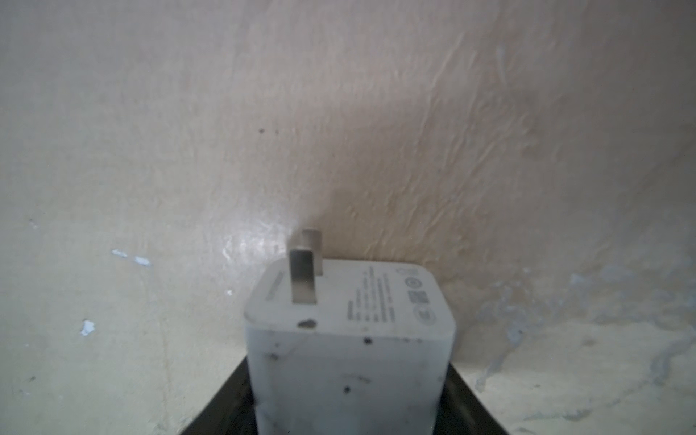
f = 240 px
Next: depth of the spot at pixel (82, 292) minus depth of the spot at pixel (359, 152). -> 29 millimeters
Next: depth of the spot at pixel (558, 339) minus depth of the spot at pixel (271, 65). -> 20 millimeters
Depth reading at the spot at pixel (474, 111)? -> 70 millimeters
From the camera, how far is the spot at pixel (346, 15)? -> 66 millimeters
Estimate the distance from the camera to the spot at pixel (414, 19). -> 65 millimeters
